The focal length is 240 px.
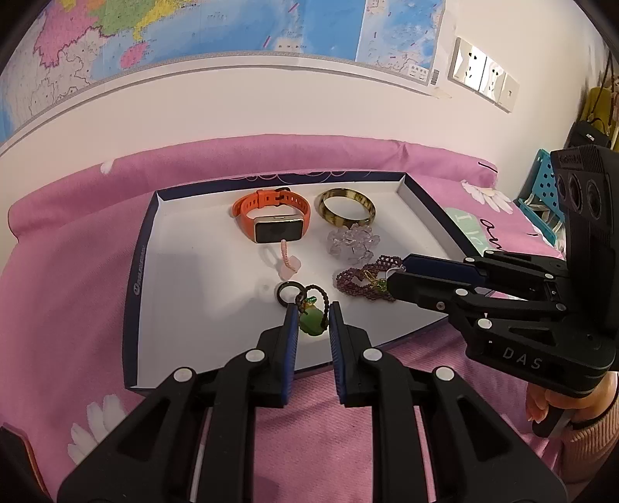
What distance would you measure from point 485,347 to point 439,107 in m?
0.400

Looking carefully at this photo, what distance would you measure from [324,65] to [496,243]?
0.332 meters

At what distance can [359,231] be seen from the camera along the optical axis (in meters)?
0.219

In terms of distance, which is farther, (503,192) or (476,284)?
(503,192)

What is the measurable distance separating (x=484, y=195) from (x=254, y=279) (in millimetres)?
440

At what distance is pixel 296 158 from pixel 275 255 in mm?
159

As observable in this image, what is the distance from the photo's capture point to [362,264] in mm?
203

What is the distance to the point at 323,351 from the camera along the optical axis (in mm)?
149

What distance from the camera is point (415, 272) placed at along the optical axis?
0.502 ft

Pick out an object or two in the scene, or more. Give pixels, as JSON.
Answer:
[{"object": "blue perforated basket", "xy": [542, 194]}, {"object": "pink cloth", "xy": [70, 271]}]

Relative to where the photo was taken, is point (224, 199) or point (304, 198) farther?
point (304, 198)

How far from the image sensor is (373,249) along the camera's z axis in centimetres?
21.9

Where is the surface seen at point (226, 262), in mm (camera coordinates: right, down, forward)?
(-70, 10, 186)

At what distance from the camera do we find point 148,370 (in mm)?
109

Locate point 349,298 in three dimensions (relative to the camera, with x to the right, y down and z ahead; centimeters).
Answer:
(2.9, 3.8, 18.0)

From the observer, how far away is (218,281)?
17.2cm

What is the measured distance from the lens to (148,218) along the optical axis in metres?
0.174

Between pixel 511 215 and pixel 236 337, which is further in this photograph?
pixel 511 215
